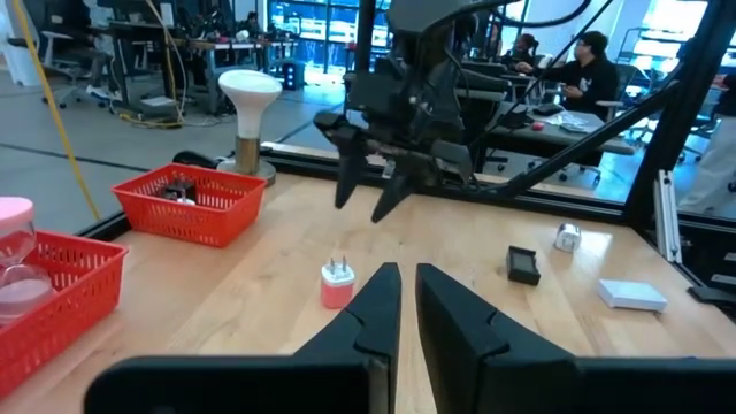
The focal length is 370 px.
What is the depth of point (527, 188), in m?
0.647
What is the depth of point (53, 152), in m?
2.824
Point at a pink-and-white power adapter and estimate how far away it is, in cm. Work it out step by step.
Location: (338, 275)
Edges: (321, 283), (353, 283)
Size in the image = 353 − 321 = 32 px
True size ≈ 3.1 cm
Depth = focal length × true size ÷ size in the image = 370 × 3.1 ÷ 32 = 35.8 cm
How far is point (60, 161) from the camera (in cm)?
268.1
